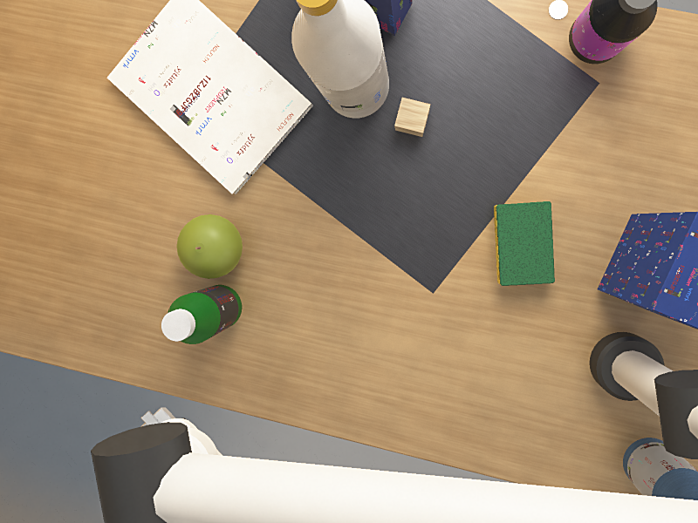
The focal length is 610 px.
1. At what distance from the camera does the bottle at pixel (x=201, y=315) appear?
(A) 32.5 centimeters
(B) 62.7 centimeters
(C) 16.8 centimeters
B
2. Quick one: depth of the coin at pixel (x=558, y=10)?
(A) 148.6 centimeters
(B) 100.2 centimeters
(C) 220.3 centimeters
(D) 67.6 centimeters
D
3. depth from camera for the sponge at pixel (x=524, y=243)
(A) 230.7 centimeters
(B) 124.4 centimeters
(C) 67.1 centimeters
C
